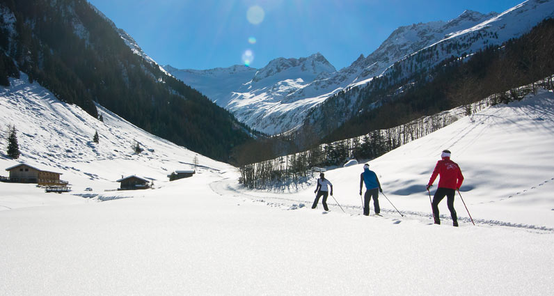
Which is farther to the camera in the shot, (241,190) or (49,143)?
(49,143)

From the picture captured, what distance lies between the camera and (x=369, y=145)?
6075 cm

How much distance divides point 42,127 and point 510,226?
103m

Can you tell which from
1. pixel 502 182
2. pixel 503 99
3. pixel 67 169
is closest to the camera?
pixel 502 182

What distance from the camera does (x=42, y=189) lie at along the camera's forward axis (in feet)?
125

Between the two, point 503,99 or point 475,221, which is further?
point 503,99

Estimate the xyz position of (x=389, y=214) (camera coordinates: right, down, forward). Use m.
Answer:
(4.82, 2.84, 11.44)

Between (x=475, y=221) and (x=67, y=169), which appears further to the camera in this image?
(x=67, y=169)

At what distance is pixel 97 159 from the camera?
76.4m

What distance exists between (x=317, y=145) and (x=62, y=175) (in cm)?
5434

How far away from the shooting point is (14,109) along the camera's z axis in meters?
78.2

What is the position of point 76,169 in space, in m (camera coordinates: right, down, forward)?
(-48.30, 5.21, 64.31)

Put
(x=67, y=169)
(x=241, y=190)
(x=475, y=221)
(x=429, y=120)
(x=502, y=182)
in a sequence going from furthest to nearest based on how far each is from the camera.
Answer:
(x=429, y=120), (x=67, y=169), (x=241, y=190), (x=502, y=182), (x=475, y=221)

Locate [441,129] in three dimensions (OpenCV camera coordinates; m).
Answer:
(21.64, -2.38, 35.03)

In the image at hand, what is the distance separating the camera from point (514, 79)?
34.8m

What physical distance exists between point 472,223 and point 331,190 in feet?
20.5

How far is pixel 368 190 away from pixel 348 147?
52799mm

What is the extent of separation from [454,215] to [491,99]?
42660mm

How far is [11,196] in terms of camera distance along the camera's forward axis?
876 inches

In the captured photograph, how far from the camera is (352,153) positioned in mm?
63000

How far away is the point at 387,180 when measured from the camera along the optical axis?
21.1 metres

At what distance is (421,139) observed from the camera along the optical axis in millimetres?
35469

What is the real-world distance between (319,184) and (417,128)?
211 ft
